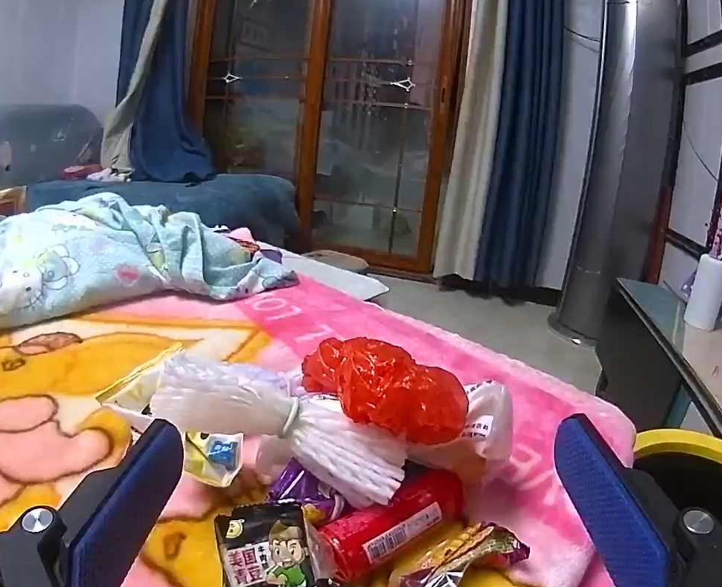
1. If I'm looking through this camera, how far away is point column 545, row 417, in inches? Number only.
15.0
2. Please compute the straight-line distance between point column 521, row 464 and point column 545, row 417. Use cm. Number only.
8.0
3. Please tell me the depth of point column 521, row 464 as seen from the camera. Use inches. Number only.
12.5
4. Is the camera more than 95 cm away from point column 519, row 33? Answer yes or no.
yes
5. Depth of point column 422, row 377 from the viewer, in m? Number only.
0.235
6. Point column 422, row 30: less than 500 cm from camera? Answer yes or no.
yes
